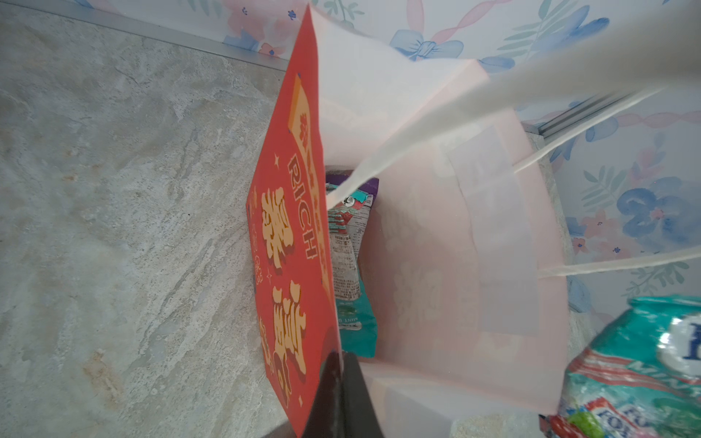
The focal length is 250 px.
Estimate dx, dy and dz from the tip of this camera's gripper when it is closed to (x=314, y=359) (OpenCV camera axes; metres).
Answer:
(-0.013, 0.005, 0.014)

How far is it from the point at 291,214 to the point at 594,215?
2.764 ft

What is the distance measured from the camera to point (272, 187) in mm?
145

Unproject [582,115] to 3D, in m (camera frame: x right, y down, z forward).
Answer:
(0.617, -0.263, 0.637)

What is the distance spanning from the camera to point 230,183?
1.099 ft

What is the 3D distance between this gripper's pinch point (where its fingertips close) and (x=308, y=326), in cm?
2.4

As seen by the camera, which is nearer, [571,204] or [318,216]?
[318,216]

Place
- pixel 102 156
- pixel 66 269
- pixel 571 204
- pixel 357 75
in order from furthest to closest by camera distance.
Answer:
pixel 571 204 > pixel 102 156 > pixel 66 269 > pixel 357 75

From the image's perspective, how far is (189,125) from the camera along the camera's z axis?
0.332 m

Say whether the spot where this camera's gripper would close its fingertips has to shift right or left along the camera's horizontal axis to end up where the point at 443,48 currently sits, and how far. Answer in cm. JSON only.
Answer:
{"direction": "right", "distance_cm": 18.1}

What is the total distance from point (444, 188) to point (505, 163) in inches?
1.81

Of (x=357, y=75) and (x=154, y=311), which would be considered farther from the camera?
(x=154, y=311)

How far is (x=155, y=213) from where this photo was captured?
0.965ft

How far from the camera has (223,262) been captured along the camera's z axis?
1.018ft

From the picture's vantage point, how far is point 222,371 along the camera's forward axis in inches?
11.23

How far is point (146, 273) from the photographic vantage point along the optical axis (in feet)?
0.911

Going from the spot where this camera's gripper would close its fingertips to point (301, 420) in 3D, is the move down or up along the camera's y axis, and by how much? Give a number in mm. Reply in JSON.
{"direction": "down", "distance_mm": 49}

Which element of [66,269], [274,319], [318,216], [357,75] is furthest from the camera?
[66,269]

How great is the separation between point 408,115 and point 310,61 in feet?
0.275

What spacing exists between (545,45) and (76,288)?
0.785m

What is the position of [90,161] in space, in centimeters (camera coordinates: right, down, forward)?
(-29.2, -6.8, 28.1)

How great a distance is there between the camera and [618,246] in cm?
58.9

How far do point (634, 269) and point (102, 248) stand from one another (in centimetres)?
98.2

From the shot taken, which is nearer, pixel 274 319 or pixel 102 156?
pixel 274 319

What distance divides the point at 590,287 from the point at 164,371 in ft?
2.986

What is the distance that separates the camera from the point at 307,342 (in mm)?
115

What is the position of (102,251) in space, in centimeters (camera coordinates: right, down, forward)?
(-26.5, 2.7, 26.7)
